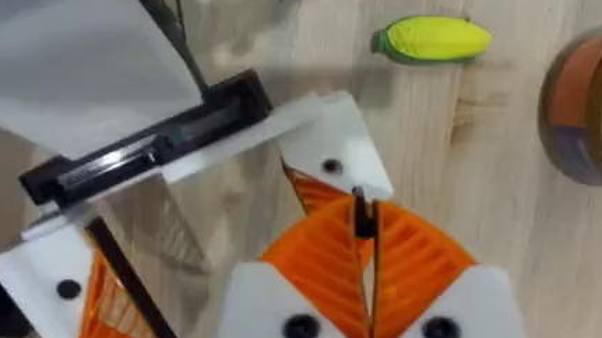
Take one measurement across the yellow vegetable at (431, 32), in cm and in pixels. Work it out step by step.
True size ≈ 3.4 cm
Endpoints: (431, 16), (431, 63)
Apparent size = 63 - 16 = 47 px
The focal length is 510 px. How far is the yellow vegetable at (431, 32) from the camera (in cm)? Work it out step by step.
Depth = focal length * true size / apparent size = 510 * 3.4 / 47 = 36.9 cm
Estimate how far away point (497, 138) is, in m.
0.438
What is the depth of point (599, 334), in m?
0.501
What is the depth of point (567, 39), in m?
0.430
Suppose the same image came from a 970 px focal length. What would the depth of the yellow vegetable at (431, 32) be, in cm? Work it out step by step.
Depth = focal length * true size / apparent size = 970 * 3.4 / 47 = 70.2 cm
